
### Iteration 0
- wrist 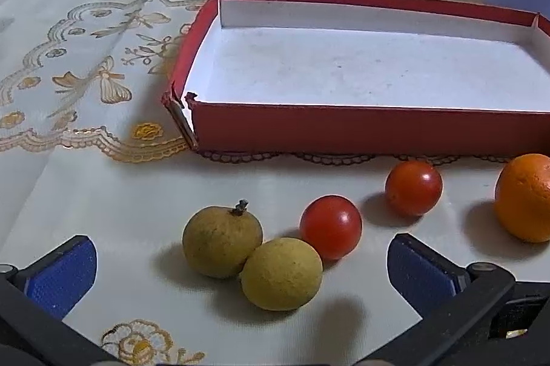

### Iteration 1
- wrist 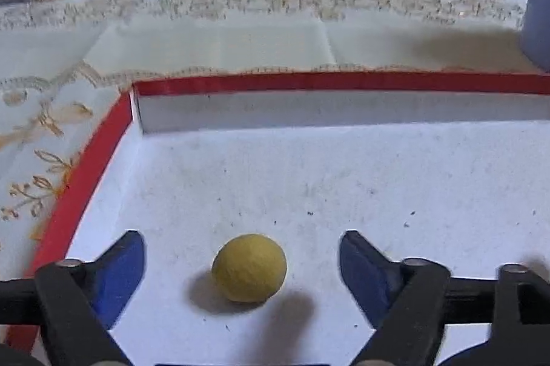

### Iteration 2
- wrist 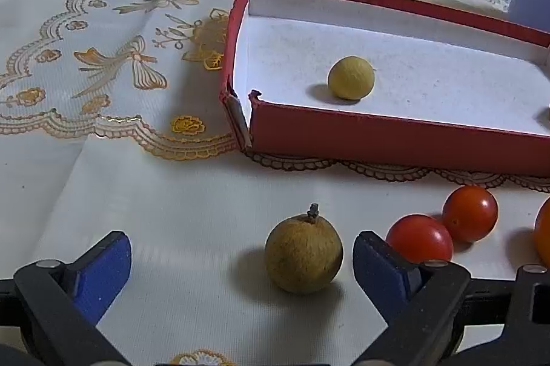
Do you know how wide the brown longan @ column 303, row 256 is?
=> 1.1 inches
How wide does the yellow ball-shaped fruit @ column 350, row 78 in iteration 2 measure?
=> 1.1 inches
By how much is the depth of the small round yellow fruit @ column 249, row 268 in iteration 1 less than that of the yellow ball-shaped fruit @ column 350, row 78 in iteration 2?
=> 4.0 inches
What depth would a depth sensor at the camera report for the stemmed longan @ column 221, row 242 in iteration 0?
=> 6.4 inches
